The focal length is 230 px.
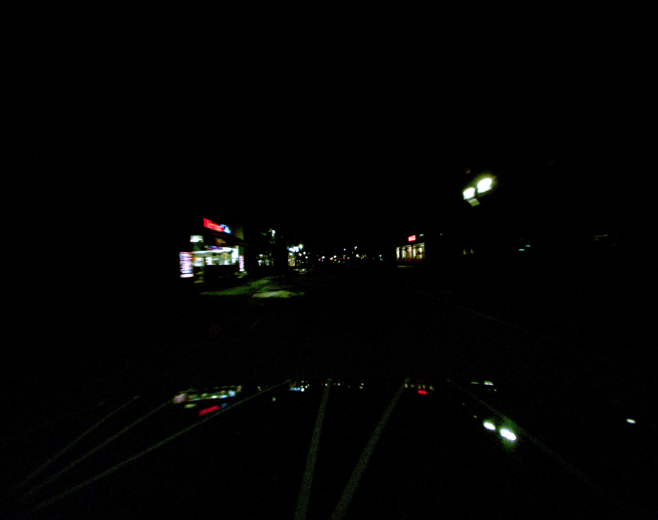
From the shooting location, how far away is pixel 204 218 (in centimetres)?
1337

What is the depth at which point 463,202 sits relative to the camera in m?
22.8

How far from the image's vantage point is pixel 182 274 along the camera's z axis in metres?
11.1

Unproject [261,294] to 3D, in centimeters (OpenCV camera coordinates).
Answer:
(-353, 163, 1190)

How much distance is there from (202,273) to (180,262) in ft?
6.81

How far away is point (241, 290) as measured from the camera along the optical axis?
13917 mm

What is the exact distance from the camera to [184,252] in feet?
37.6

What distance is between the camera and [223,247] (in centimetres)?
1570

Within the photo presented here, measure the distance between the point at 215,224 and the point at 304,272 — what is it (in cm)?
1174

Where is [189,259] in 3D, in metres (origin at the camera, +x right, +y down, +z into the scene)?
(-7.14, -0.16, 11.70)

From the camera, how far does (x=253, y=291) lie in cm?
1318

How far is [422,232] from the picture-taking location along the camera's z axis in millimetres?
14995

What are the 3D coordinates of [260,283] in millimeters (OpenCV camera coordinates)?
(-5273, 1598, 17497)

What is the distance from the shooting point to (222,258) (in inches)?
729
